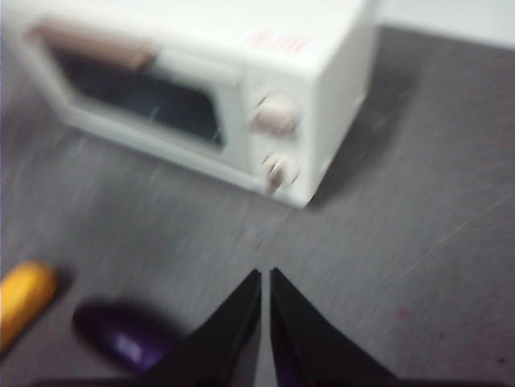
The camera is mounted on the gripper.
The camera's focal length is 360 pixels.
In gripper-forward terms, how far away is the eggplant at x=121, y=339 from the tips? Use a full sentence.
The eggplant at x=121, y=339 lies ahead of the gripper tips, along the gripper axis, by 14.7 centimeters.
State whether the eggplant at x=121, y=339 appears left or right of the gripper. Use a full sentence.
In the photo, the eggplant at x=121, y=339 is found to the left of the gripper.
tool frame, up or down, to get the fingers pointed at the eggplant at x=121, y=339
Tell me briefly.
Move down.
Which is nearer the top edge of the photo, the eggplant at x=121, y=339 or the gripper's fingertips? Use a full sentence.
The gripper's fingertips are closer to the top edge than the eggplant at x=121, y=339.
